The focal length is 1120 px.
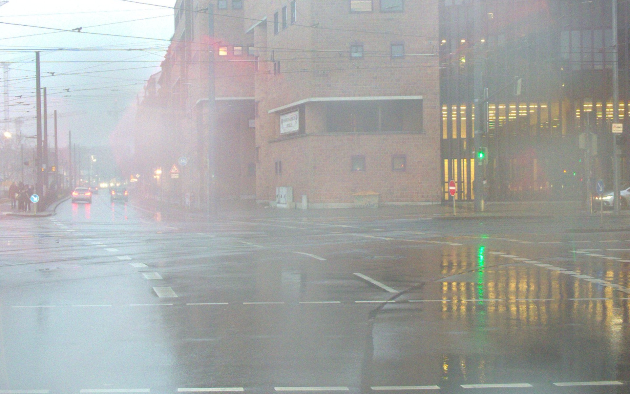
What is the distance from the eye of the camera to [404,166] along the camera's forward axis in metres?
66.5

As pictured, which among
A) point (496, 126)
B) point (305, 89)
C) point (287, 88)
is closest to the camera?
point (496, 126)

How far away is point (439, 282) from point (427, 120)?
32.2 ft

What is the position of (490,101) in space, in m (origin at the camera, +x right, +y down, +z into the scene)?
(9.19, -4.69, 58.13)

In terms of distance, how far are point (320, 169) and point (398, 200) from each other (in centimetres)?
498

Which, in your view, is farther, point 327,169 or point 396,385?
point 327,169

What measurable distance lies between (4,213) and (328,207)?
762 inches

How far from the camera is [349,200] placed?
66799mm

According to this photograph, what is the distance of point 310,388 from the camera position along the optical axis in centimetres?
839

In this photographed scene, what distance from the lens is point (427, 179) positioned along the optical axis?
66.4 metres

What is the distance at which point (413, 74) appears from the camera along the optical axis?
66429mm

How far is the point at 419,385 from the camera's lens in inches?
330

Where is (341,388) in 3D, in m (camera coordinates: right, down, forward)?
(0.21, 1.45, 8.38)

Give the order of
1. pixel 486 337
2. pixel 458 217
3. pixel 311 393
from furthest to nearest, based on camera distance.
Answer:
1. pixel 458 217
2. pixel 486 337
3. pixel 311 393

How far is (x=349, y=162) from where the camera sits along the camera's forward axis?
6668 centimetres

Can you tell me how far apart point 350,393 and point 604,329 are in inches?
1403

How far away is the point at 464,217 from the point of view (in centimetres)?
4178

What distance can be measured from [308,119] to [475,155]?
10.9 metres

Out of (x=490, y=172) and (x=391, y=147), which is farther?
(x=391, y=147)

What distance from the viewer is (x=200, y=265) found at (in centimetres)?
7911

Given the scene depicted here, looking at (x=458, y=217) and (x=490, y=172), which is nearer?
(x=458, y=217)

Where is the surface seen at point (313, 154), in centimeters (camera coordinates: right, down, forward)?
(6, -230, 6810)

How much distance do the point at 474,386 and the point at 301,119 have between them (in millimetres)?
63892
